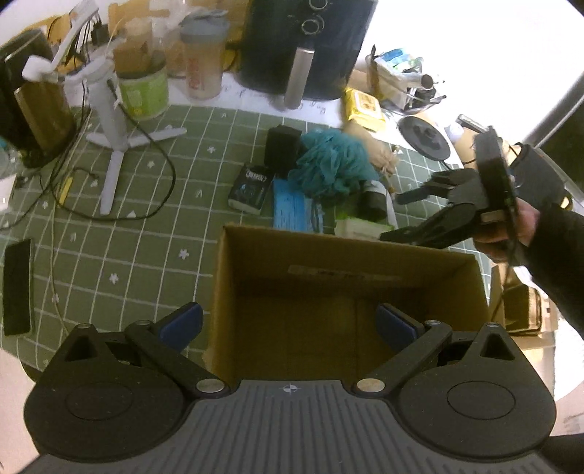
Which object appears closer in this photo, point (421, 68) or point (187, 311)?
point (187, 311)

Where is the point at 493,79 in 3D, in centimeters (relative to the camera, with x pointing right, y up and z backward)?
(75.7, 61.0, -65.1)

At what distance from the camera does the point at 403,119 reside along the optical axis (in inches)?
23.47

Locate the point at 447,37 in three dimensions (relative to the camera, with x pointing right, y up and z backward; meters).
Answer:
(0.513, 0.673, -0.573)

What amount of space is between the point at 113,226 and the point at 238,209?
0.196 metres

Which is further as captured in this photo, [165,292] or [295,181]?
[295,181]

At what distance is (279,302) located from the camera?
1.138 feet

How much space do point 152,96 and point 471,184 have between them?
1.744ft

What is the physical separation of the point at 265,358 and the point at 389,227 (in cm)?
28.2

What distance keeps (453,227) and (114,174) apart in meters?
0.478

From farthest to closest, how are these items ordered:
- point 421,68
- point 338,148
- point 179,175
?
point 421,68, point 179,175, point 338,148

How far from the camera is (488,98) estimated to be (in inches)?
28.93

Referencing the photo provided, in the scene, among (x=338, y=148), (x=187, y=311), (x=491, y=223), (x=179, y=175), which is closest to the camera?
(x=187, y=311)

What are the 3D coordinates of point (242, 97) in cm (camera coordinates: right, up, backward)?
(-10.2, 31.3, -51.7)

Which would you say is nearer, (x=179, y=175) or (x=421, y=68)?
(x=179, y=175)

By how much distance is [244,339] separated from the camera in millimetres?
318

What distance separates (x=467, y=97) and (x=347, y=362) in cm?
103.7

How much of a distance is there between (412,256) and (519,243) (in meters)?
0.155

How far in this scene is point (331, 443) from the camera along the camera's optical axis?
0.137 ft

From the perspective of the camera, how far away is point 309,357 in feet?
1.064

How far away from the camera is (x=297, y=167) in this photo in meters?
0.395

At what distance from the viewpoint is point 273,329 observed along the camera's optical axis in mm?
331

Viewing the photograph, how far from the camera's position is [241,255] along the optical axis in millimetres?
234
